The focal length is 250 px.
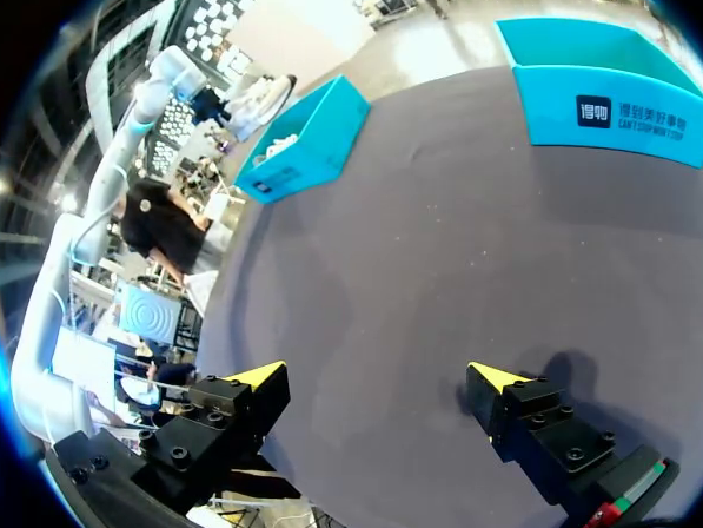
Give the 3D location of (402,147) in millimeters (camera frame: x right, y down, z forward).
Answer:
(98, -238, 459)

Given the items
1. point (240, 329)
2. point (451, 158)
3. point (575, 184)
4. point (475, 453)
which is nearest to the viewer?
point (475, 453)

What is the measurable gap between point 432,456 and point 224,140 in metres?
7.617

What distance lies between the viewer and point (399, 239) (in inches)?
14.67

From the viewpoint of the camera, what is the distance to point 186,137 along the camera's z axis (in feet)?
16.643

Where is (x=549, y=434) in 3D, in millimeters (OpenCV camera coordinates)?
(52, 46, 39)

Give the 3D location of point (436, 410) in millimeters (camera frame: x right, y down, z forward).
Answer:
(95, 171, 240)

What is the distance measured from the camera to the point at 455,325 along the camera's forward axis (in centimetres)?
26.8

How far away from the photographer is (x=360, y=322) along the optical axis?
1.181 ft

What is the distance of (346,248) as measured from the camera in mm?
441

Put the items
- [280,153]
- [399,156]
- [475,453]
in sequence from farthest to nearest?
[280,153], [399,156], [475,453]

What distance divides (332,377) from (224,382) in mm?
309

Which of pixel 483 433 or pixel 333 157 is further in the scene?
pixel 333 157

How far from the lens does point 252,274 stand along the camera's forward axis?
0.657 m

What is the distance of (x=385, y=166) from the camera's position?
466mm

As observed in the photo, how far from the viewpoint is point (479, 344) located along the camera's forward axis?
240mm

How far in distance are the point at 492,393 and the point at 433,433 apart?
0.218 meters

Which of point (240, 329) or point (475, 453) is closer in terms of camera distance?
point (475, 453)

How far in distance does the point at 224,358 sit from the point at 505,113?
2.963 feet

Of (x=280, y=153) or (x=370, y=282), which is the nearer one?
(x=370, y=282)

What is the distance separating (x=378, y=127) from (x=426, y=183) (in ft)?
0.894

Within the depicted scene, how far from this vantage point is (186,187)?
5.627m

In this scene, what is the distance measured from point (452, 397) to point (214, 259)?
4.990 ft
